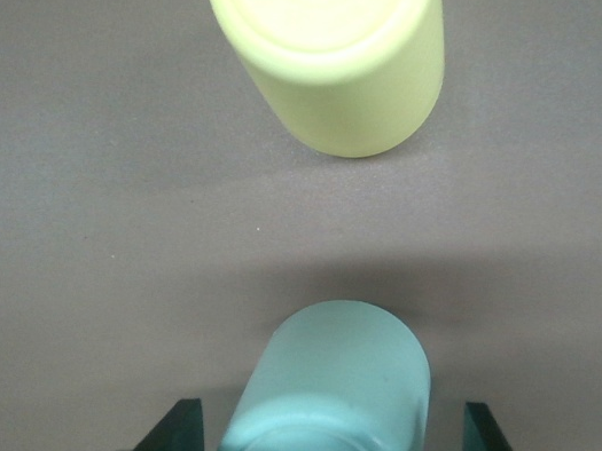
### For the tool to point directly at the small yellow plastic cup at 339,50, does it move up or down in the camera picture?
up

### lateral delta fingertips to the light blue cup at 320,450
left: 0.002 metres

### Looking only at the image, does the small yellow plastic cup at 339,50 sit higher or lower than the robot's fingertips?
higher

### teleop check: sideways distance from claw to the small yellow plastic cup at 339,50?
right: 0.004 metres

